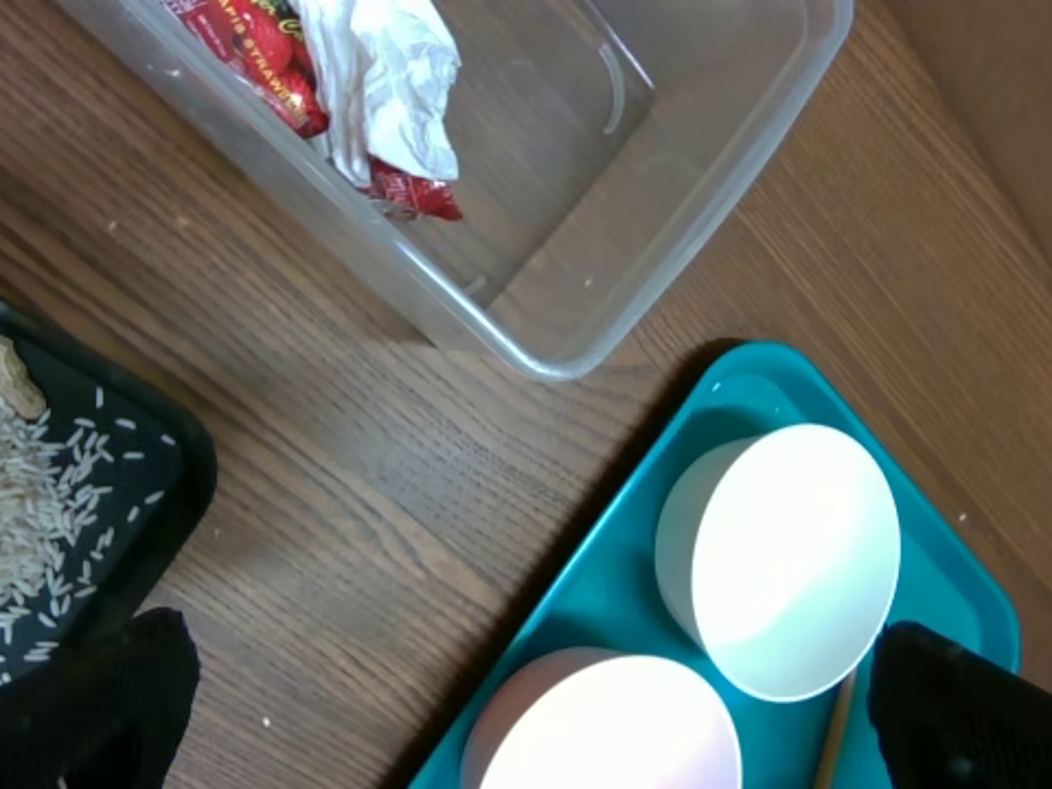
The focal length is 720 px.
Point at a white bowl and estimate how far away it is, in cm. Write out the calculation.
Location: (603, 719)
Edges: (478, 718), (730, 718)
Size in the image = 730 − 478 = 252 px
True size ≈ 10.3 cm
Depth = focal length × true size ÷ size in the image = 720 × 10.3 ÷ 252 = 29.4 cm
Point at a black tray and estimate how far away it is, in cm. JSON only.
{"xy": [174, 470], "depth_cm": 24.1}
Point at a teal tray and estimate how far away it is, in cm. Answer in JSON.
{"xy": [763, 391], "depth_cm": 35.1}
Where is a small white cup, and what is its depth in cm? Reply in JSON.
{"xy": [779, 540], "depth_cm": 34.3}
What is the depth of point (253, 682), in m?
0.26
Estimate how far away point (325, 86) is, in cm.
24.1
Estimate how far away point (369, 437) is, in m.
0.27
